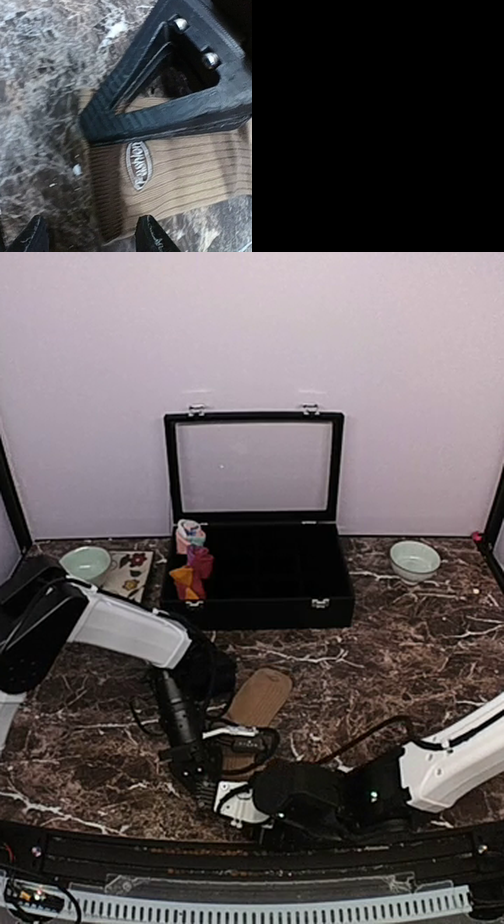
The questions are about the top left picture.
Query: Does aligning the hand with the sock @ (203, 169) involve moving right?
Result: yes
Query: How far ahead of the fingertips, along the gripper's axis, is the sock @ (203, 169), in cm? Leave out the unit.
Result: 4.8
